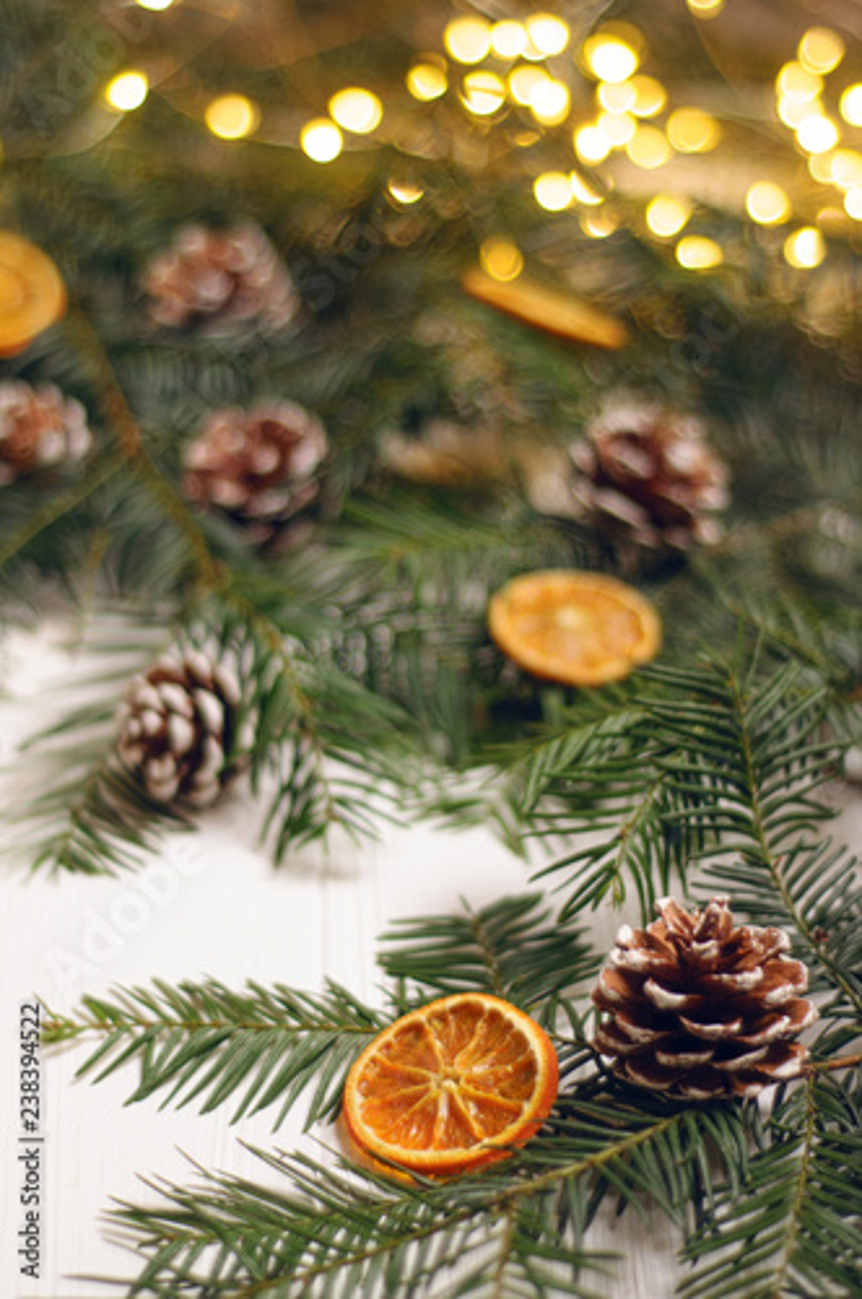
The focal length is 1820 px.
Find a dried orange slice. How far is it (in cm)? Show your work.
Location: (453, 1084)
Opposite edges: (349, 1126), (551, 1045)
Size in the image = √((551 − 349)² + (1126 − 1045)²) = 218 px
Real size ≈ 5.9 cm
Distance from the camera = focal length × real size ÷ size in the image = 1820 × 5.9 ÷ 218 = 49.3 cm
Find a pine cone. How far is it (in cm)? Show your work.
Location: (702, 1006)
Opposite edges: (595, 985), (811, 1022)
Size in the image = √((811 − 595)² + (1022 − 985)²) = 219 px
Real size ≈ 5.7 cm
Distance from the camera = focal length × real size ÷ size in the image = 1820 × 5.7 ÷ 219 = 47.4 cm
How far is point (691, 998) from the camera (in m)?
0.472
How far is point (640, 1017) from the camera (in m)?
0.478
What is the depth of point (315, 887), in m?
0.598
